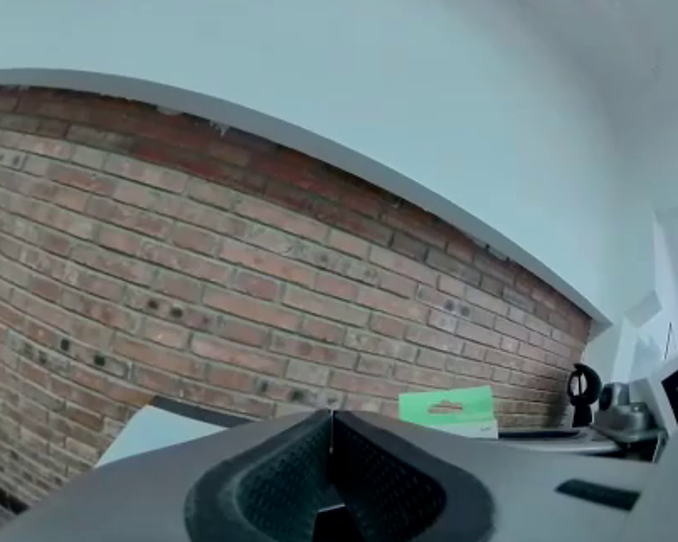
Looking at this photo, what's the depth of pixel (180, 223) (inches)? Leave out the unit.

21

Looking at this photo, what's the depth of pixel (524, 374) (inches)? Leave out the unit.

34

Looking at this photo, what's the depth of pixel (411, 297) (inches)? Leave out the unit.

28

Looking at this photo, what's the depth of pixel (401, 98) (inches)? Leave out the unit.

22

Looking at this photo, what's the depth of pixel (174, 246) (inches)? Leave out the unit.

20

Looking at this photo, what's the depth of pixel (370, 396) (inches)? Leave out the unit.

26

